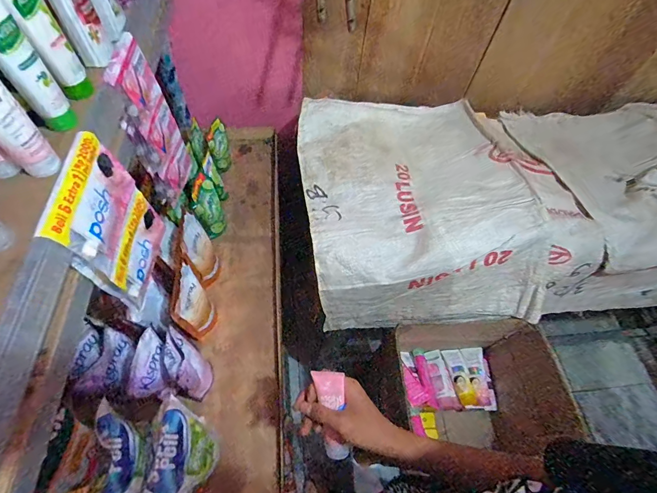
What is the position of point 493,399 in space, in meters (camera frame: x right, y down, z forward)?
(0.460, 0.428, 0.953)

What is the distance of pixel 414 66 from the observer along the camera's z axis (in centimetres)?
104.9

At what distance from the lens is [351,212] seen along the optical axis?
74.8 cm

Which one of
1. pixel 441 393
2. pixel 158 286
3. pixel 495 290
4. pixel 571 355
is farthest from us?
pixel 571 355

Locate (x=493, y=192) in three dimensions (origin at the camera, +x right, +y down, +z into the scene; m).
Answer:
(0.378, -0.124, 0.781)

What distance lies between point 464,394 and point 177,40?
116.9 cm

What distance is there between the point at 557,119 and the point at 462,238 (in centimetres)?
69.9

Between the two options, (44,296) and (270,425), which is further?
(270,425)

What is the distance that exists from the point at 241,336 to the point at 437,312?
0.458m

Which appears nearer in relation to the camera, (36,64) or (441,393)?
(36,64)

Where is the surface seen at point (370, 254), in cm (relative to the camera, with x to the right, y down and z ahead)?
(8.6, 1.7, 70.7)

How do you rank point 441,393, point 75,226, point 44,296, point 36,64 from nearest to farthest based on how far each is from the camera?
point 44,296
point 75,226
point 36,64
point 441,393

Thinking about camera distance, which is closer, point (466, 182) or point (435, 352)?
point (466, 182)

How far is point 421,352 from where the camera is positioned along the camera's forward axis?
102.3 centimetres

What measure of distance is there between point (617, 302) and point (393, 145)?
722mm

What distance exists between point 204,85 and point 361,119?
0.440m

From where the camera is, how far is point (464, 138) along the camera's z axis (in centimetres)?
91.1

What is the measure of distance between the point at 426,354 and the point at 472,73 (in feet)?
2.951

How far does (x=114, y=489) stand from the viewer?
1.603 ft

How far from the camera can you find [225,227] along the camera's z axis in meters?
0.888

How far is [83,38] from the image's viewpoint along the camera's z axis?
0.486 meters

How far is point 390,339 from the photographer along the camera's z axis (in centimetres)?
82.2

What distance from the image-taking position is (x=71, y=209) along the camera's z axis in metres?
0.322
